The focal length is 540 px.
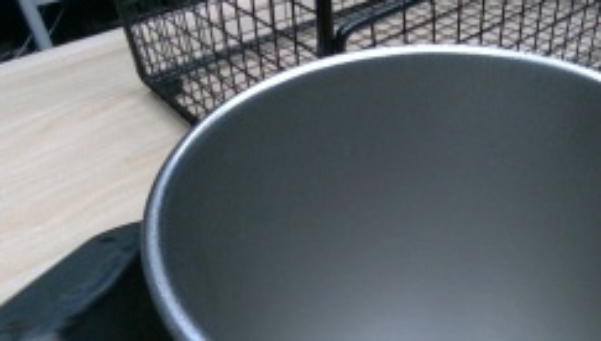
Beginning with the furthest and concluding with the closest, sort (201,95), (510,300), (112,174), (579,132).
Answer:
1. (201,95)
2. (112,174)
3. (510,300)
4. (579,132)

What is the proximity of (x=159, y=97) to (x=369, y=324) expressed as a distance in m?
0.250

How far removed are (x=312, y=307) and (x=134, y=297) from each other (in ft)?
0.190

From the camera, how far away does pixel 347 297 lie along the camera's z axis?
0.419 feet

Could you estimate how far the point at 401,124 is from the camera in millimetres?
114

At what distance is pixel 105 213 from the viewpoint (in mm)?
264

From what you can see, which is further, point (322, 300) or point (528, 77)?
point (322, 300)

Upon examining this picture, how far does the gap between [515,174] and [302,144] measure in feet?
0.150

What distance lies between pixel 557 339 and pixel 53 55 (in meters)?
0.406

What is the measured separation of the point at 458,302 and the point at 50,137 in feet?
0.890

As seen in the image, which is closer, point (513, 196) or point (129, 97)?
point (513, 196)

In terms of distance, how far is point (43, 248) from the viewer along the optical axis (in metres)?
0.249

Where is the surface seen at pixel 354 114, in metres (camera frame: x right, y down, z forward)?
(0.011, -0.011, 0.108)

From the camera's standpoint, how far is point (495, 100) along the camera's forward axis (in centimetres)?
10.7

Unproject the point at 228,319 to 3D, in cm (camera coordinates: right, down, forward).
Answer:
(-1.2, 2.6, 9.5)

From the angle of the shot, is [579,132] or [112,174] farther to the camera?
[112,174]

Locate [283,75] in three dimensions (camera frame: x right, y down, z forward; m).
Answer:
(-0.003, -0.016, 0.096)

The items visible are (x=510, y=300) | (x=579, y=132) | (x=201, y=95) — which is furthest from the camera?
(x=201, y=95)

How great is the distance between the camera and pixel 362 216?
0.399 feet

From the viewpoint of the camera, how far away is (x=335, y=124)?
0.355ft

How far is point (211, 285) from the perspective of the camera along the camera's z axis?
0.086 m

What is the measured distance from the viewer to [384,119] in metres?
0.114

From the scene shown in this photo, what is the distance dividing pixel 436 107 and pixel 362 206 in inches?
1.08
